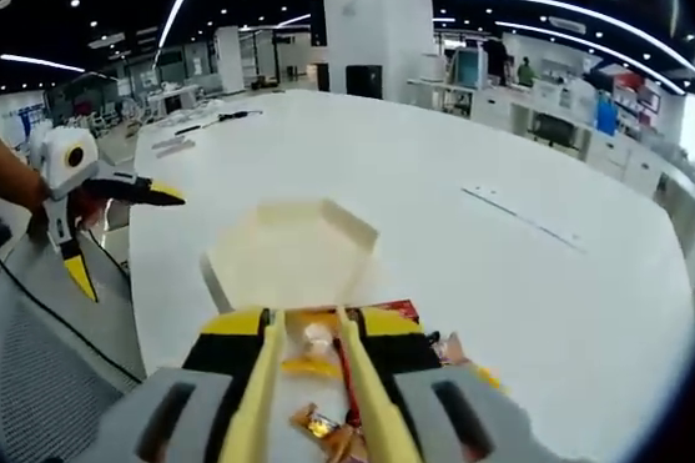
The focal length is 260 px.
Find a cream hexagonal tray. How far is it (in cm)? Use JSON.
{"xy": [296, 253], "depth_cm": 33.8}
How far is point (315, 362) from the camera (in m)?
0.190
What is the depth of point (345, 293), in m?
0.273
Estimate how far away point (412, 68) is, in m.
2.737
